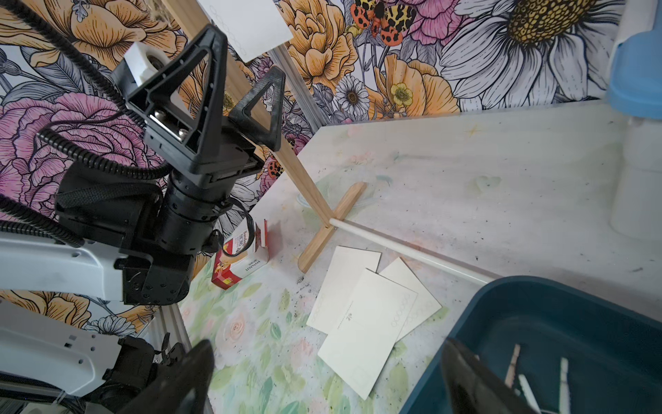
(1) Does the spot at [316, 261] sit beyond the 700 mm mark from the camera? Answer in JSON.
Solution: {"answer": false}
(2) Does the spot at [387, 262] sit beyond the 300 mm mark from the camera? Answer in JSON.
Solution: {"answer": true}
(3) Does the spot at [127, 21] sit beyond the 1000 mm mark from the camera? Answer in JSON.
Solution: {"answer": false}
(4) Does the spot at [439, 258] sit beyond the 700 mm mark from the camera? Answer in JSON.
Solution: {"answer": false}
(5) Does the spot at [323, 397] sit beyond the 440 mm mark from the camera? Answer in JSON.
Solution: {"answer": false}
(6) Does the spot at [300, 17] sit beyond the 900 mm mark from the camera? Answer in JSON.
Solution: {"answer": false}
